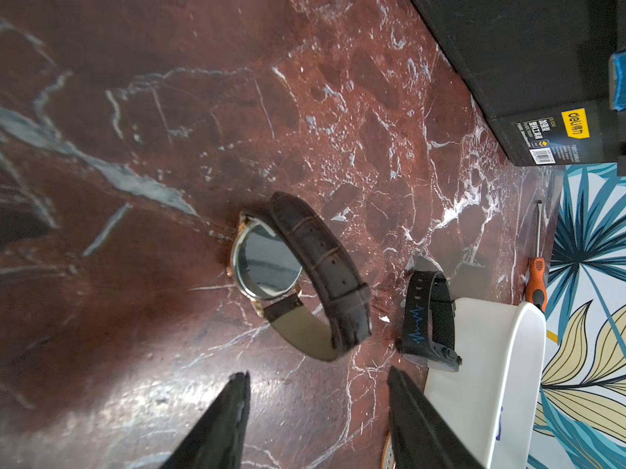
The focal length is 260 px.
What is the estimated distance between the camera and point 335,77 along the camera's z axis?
0.15 metres

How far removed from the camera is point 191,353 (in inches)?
4.64

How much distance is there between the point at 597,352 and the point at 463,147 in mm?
644

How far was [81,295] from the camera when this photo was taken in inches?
3.66

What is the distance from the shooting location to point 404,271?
219 mm

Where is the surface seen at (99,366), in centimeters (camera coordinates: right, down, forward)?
(-7.8, 4.5, 9.8)

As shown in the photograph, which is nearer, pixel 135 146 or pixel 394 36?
pixel 135 146

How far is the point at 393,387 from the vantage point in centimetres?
8.9

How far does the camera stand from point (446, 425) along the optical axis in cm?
6.8

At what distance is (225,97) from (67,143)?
0.06 m

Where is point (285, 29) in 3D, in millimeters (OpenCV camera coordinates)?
(-13, -97, 132)

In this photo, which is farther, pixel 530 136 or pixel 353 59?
pixel 530 136

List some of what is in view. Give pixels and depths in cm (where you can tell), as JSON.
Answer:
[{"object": "watch", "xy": [293, 276], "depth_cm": 13.6}, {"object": "black rubbery band", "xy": [428, 321]}]

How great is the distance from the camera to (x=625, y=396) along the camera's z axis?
52.0cm

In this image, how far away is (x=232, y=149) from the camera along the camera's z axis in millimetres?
121

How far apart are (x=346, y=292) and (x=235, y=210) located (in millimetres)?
67

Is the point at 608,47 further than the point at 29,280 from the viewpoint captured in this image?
Yes

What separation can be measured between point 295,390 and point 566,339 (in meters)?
0.77
